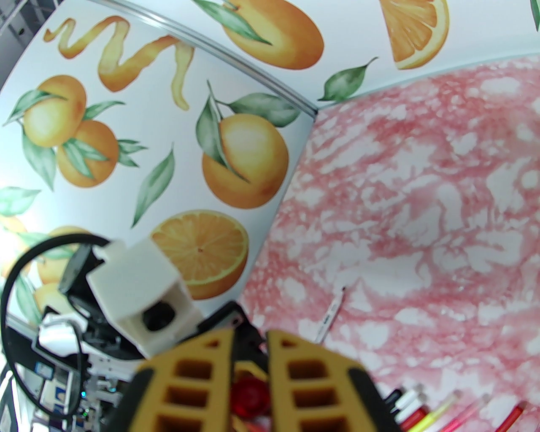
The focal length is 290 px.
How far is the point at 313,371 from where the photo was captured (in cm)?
7.0

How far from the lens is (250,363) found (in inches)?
5.77

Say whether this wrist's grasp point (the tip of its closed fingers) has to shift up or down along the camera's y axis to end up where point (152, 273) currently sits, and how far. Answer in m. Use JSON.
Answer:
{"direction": "up", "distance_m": 0.019}

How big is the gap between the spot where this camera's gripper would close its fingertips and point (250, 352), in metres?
0.090

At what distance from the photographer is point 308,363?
69mm

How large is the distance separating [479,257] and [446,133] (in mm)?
217

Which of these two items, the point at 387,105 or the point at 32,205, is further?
the point at 32,205

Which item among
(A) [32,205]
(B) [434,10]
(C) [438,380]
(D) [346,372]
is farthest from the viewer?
(A) [32,205]

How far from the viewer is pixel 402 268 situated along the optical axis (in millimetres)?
358

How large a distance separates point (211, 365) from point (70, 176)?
0.747 metres

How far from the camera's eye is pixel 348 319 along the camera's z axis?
40.1 centimetres

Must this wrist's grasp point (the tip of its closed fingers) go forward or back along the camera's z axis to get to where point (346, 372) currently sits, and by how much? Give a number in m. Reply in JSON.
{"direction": "back", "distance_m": 0.032}

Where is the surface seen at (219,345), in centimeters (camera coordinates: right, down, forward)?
(-1.0, 4.2, 7.5)

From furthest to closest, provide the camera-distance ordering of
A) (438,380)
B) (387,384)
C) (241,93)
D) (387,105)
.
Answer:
1. (241,93)
2. (387,105)
3. (387,384)
4. (438,380)

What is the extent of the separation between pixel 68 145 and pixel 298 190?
63.0cm

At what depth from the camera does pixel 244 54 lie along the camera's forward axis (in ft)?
2.382

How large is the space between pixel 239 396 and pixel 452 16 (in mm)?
549

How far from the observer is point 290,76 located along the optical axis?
751 millimetres

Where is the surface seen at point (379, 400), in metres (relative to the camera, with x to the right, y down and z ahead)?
(0.027, 0.043, 0.044)

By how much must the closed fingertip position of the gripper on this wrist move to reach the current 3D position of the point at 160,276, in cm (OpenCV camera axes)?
(-4.3, -1.8, 2.5)

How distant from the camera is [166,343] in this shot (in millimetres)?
127

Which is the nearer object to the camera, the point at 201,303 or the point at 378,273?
the point at 378,273

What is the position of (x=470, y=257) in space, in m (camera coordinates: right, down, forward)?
(0.271, 0.068, 0.264)

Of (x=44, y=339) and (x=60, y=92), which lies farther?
(x=60, y=92)

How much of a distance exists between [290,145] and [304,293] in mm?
492

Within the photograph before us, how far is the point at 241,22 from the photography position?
0.591m

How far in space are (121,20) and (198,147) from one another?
0.481m
